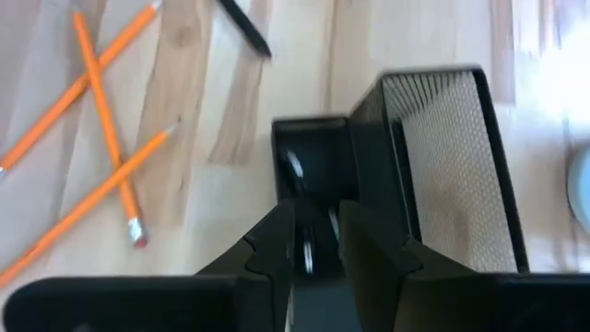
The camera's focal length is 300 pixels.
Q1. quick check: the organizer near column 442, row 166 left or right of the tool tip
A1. right

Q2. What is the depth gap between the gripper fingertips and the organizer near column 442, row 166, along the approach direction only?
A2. 82 millimeters

